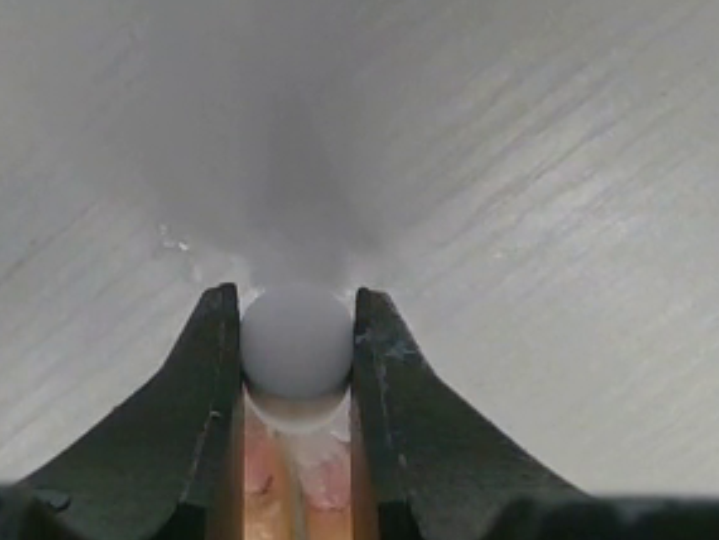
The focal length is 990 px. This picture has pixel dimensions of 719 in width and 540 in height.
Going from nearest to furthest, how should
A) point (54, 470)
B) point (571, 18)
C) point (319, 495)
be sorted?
point (54, 470) → point (571, 18) → point (319, 495)

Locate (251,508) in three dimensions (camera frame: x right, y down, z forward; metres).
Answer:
(-0.018, 0.040, 0.169)

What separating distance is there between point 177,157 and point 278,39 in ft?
0.081

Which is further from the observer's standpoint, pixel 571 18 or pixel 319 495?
pixel 319 495

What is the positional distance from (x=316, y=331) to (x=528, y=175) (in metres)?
0.048

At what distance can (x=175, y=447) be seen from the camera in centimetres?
8.8

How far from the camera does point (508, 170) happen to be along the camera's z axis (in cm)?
15.5

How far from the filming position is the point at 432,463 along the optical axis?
0.085 metres

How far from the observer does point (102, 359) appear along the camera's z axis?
0.552ft

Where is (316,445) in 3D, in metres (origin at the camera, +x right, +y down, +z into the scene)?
(-0.007, 0.029, 0.170)

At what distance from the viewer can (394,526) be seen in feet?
0.225

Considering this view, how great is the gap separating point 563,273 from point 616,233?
11 millimetres

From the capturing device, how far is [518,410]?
0.577 feet

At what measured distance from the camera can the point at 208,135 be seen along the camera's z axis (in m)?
0.151

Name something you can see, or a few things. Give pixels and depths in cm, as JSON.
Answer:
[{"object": "whitish cap", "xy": [296, 341], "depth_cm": 12.7}]

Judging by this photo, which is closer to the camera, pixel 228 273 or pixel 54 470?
pixel 54 470

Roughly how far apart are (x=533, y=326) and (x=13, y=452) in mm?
94

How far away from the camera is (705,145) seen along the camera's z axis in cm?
15.5
